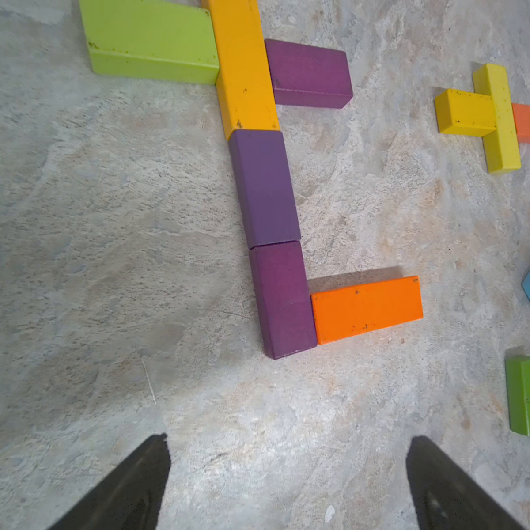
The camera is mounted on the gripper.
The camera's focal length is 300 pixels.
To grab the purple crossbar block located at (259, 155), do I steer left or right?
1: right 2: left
2
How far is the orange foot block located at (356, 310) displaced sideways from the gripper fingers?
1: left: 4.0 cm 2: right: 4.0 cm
2
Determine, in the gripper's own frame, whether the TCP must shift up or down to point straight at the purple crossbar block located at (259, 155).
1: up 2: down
1
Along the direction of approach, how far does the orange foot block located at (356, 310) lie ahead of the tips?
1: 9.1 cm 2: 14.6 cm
1
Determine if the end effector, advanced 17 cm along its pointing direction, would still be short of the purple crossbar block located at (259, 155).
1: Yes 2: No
2
